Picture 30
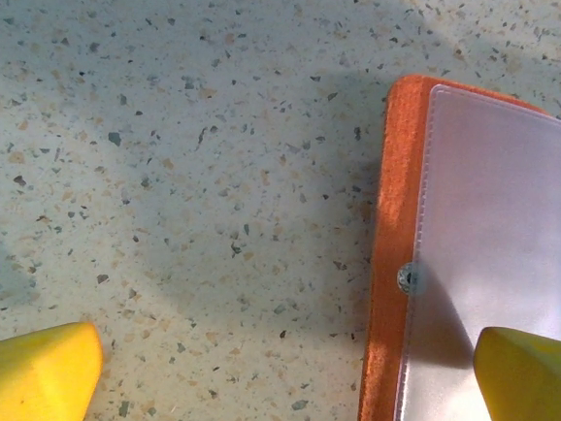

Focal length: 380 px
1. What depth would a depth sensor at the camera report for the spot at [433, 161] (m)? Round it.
It's 0.09m away.
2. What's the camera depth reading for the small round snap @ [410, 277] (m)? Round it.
Roughly 0.09m.
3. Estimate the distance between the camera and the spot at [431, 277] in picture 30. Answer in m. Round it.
The spot at [431, 277] in picture 30 sits about 0.09m away.
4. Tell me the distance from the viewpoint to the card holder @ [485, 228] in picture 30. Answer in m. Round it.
Around 0.10m.
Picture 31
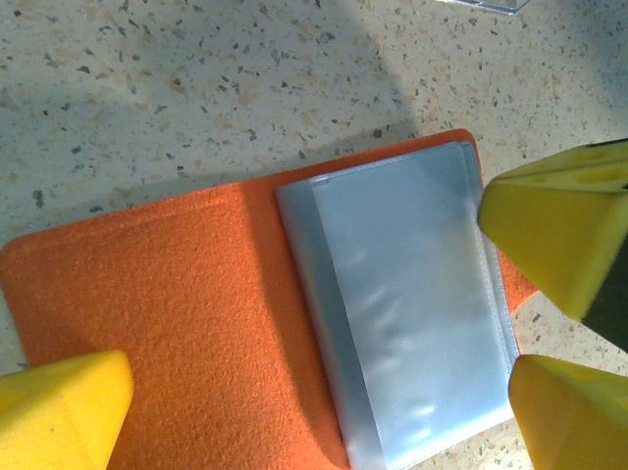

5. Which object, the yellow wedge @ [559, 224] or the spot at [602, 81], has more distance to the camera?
The spot at [602, 81] lies farther out.
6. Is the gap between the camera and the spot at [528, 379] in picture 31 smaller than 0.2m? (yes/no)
Yes.
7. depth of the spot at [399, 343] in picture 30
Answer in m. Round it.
The spot at [399, 343] in picture 30 sits about 0.09m away.
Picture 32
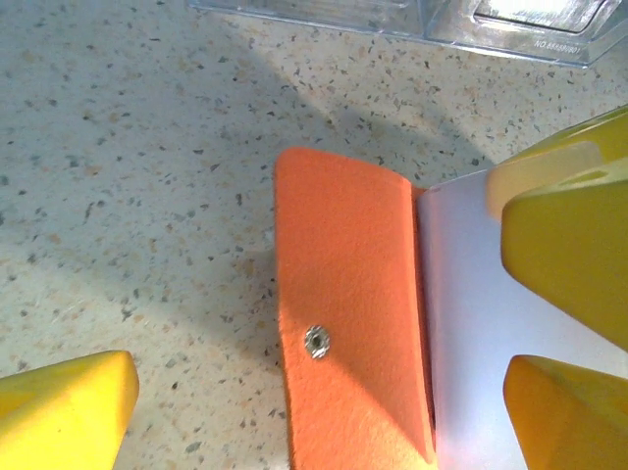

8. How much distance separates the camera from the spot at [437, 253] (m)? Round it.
I'd estimate 0.13m.
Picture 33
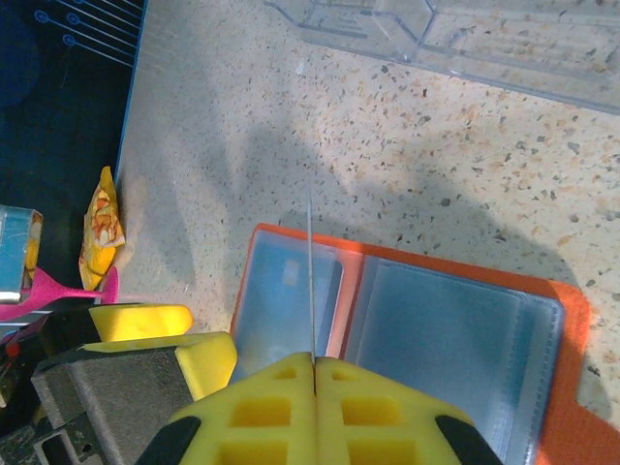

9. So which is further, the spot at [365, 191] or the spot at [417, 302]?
The spot at [365, 191] is the more distant one.
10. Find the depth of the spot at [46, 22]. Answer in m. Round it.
About 0.59m from the camera.
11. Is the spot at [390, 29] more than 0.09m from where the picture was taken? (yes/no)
Yes.
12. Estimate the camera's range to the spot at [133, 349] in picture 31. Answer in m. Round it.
0.10m, roughly.
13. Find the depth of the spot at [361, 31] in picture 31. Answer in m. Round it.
It's about 0.13m away.
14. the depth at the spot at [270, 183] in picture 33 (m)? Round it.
Approximately 0.23m.
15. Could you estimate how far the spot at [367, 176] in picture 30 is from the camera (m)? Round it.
0.12m.
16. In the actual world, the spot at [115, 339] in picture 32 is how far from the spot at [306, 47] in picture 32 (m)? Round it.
Roughly 0.13m.
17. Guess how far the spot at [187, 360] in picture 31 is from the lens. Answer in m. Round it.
The spot at [187, 360] in picture 31 sits about 0.11m away.
